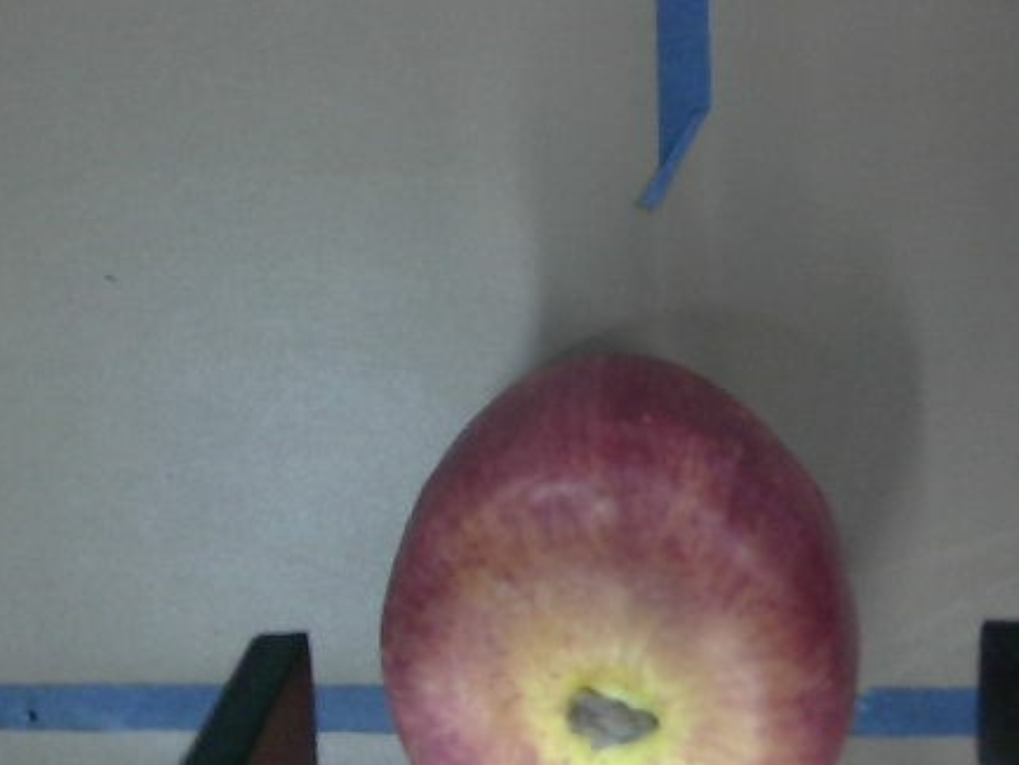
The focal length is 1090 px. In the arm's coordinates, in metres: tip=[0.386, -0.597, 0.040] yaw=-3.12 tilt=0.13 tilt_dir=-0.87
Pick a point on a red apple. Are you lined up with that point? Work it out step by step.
Red apple: pixel (617, 627)
Where the gripper would land: (638, 650)
Offset right in the image ≈ -0.003 m
Offset up in the image ≈ 0.006 m
Image right, in the arm's axes = (cos(yaw), sin(yaw)) = (cos(-3.12), sin(-3.12)) = (-1.000, -0.022)
Image up, in the arm's axes = (-sin(yaw), cos(yaw)) = (0.022, -1.000)
Move = offset right · image right + offset up · image up = -0.003 · (-1.000, -0.022) + 0.006 · (0.022, -1.000) = (0.003, -0.006) m
New position = tip + move = (0.386, -0.597) + (0.003, -0.006) = (0.389, -0.603) m
Length of the move = √(0.003² + (-0.006)²) = 0.007 m
Lined up (within 0.02 m)? 0.007 < 0.02, so yes
